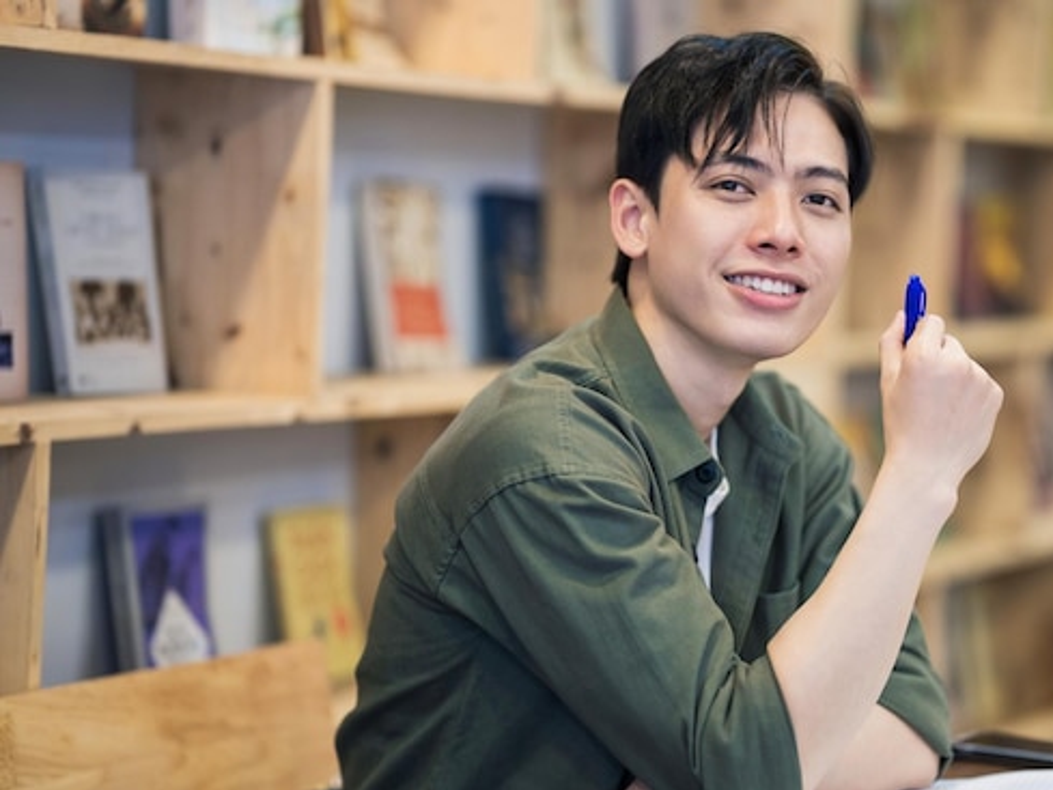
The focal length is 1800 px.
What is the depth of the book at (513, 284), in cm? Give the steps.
Edge pixels: (508, 188), (516, 359)
Real span ≈ 27.1 cm
Span in pixels = √((516 - 508)² + (359 - 188)²) = 171 px
Depth = focal length × real span / span in pixels = 1800 × 27.1 / 171 = 285.3 cm
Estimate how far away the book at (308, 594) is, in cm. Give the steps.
Edge pixels: (311, 505), (334, 683)
Real span ≈ 25.1 cm
Span in pixels = √((334 - 311)² + (683 - 505)²) = 179 px
Depth = focal length × real span / span in pixels = 1800 × 25.1 / 179 = 252.4 cm
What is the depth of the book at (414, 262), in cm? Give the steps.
Edge pixels: (394, 177), (417, 370)
Real span ≈ 28.7 cm
Span in pixels = √((417 - 394)² + (370 - 177)²) = 194 px
Depth = focal length × real span / span in pixels = 1800 × 28.7 / 194 = 266.3 cm
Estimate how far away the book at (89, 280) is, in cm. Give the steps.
Edge pixels: (86, 169), (107, 394)
Real span ≈ 27.3 cm
Span in pixels = √((107 - 86)² + (394 - 169)²) = 226 px
Depth = focal length × real span / span in pixels = 1800 × 27.3 / 226 = 217.4 cm
